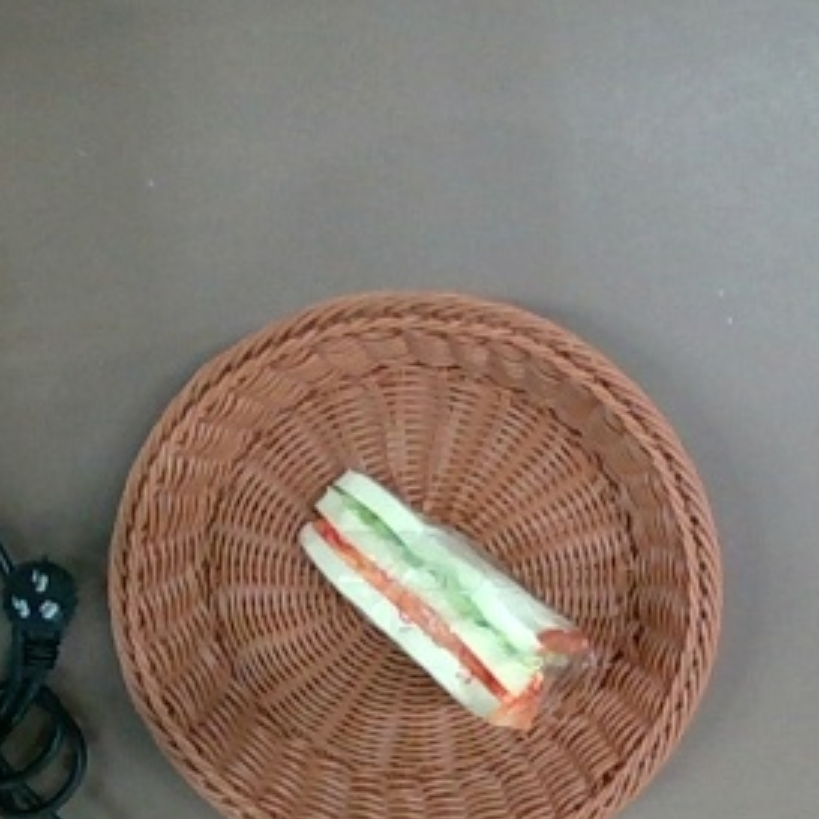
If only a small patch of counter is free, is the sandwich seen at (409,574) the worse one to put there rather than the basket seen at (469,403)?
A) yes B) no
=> B
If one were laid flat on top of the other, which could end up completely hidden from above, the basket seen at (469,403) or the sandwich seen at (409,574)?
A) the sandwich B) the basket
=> A
